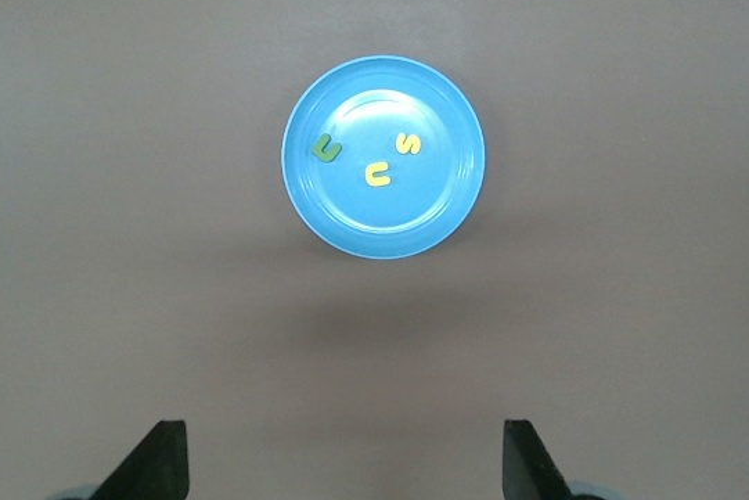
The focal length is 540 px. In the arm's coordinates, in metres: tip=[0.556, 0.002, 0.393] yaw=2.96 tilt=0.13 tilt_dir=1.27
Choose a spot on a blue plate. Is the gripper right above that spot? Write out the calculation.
Blue plate: at (385, 157)
Spot straight below the gripper: (376, 205)
Error right in the picture ≈ 0.009 m
Error up in the picture ≈ 0.048 m
Picture right, in the arm's axes = (cos(yaw), sin(yaw)) = (cos(2.96), sin(2.96)) = (-0.984, 0.181)
Picture up, in the arm's axes = (-sin(yaw), cos(yaw)) = (-0.181, -0.984)
Move = error right × picture right + error up × picture up = 0.009 × (-0.984, 0.181) + 0.048 × (-0.181, -0.984) = (-0.018, -0.046) m
Target = tip + move = (0.556, 0.002) + (-0.018, -0.046) = (0.538, -0.044) m
Distance to move = √((-0.018)² + (-0.046)²) = 0.049 m
Lined up (within 0.02 m)? 0.049 ≥ 0.02, so no
